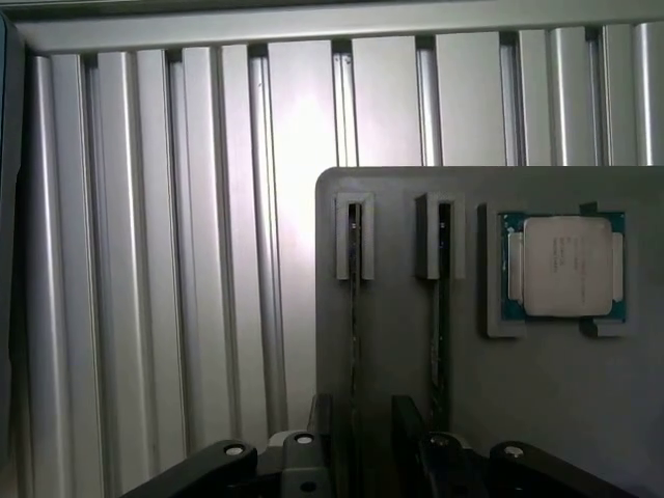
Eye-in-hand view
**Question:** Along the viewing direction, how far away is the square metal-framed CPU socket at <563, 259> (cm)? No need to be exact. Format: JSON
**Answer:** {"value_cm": 17}

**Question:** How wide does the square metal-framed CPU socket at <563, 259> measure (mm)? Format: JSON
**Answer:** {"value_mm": 51}

